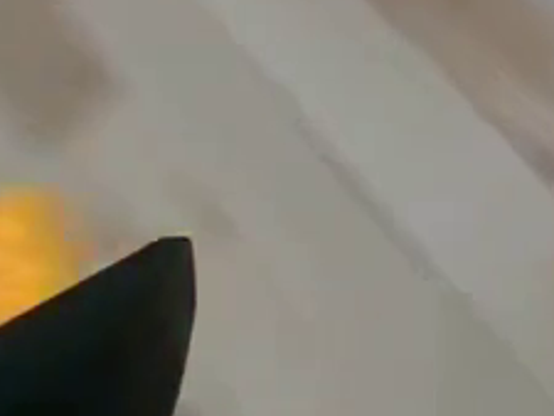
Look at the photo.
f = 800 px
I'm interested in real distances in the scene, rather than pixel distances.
distance from the spot at pixel column 1, row 45 to the spot at pixel column 328, row 126 is roughly fifteen centimetres
From where the picture was taken, the spot at pixel column 185, row 87 is about thirty centimetres away.
In this image, the depth of the spot at pixel column 1, row 45 is roughly thirty-three centimetres.
